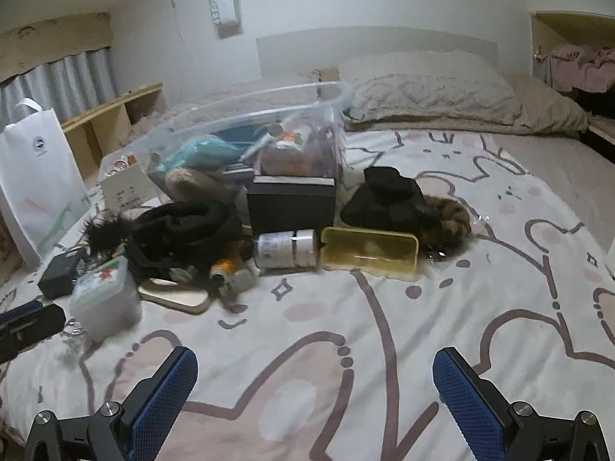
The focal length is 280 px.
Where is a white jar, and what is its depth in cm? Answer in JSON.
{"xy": [287, 248], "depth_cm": 34.7}
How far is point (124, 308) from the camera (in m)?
0.306
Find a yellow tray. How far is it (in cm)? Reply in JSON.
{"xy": [370, 252], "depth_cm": 35.6}
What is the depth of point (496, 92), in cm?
69.4
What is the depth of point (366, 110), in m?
0.799
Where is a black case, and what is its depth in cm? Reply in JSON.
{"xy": [291, 202], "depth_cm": 34.3}
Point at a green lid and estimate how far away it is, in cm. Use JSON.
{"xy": [107, 280], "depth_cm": 30.1}
